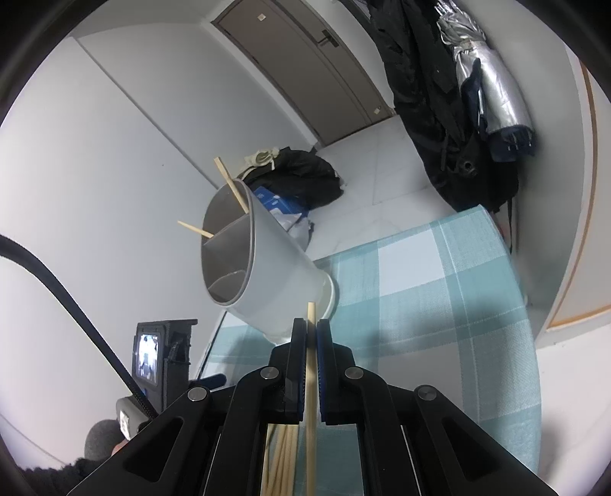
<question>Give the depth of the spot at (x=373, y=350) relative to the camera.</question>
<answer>0.208 metres</answer>
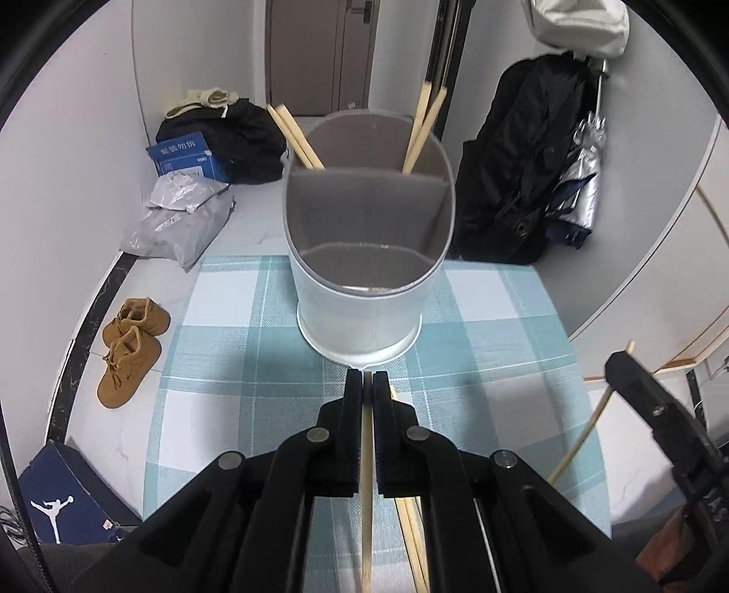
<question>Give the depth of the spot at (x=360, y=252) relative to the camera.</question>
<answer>0.171 metres</answer>
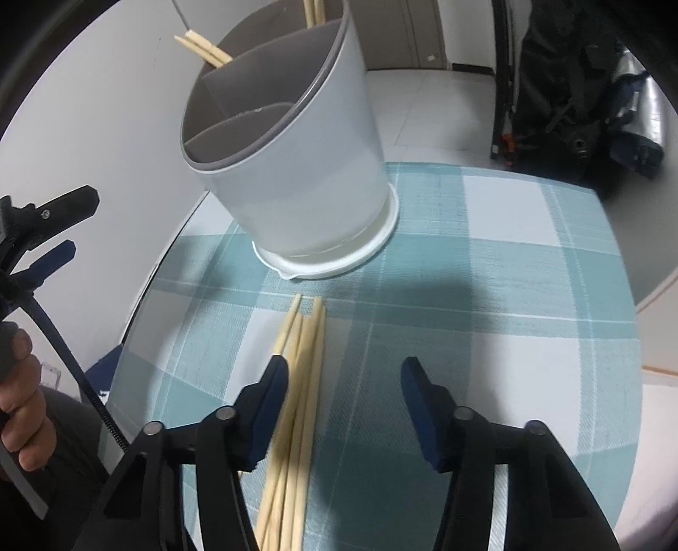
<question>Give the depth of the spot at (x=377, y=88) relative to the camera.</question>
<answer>1.349 metres</answer>
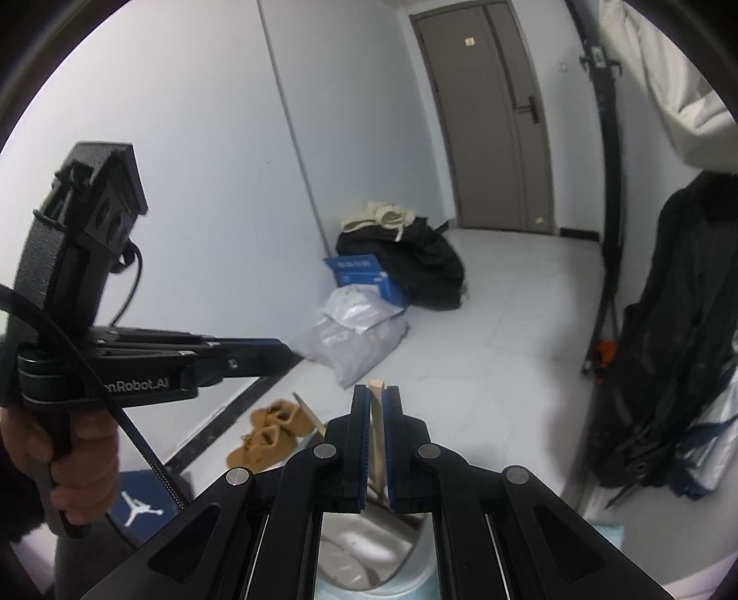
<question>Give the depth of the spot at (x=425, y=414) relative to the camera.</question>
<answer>0.872 metres</answer>
